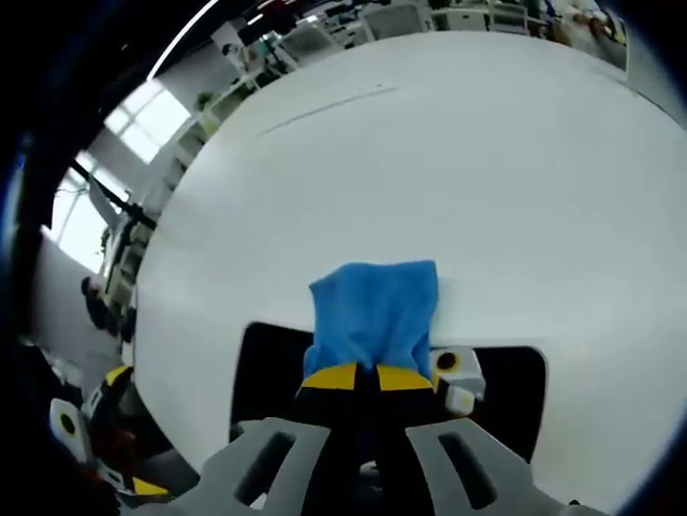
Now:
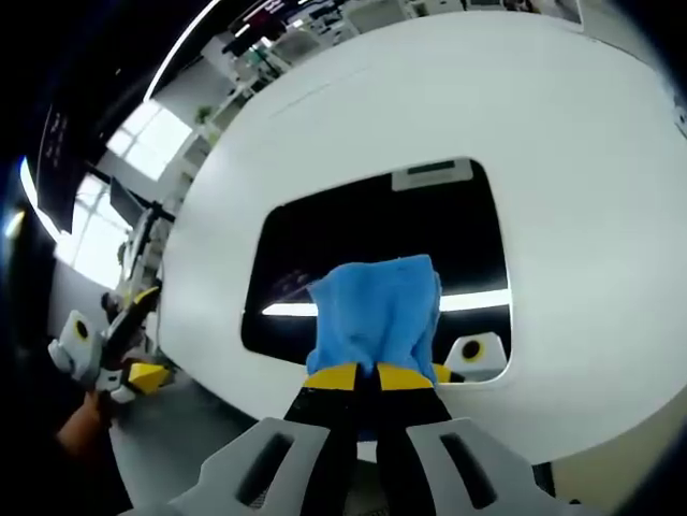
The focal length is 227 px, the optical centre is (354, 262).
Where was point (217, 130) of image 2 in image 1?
[215, 120]
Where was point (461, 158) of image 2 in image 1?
[522, 341]
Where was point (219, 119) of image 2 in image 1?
[219, 108]
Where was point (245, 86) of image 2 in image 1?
[249, 77]
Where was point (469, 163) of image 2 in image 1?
[530, 353]
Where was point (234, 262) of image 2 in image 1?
[210, 361]
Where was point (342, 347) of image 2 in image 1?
moved
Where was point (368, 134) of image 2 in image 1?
[395, 235]
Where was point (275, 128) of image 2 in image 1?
[265, 156]
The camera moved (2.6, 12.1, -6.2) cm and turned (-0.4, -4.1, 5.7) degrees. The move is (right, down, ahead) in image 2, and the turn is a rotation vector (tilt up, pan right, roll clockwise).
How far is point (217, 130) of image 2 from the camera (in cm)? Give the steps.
Same point in image 1: (215, 120)
Lens distortion: too large to triangulate
Depth by eye ≈ 272.2 cm
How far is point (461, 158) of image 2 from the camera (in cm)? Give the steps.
Same point in image 1: (522, 341)
Lens distortion: too large to triangulate
Depth by eye ≈ 15.6 cm
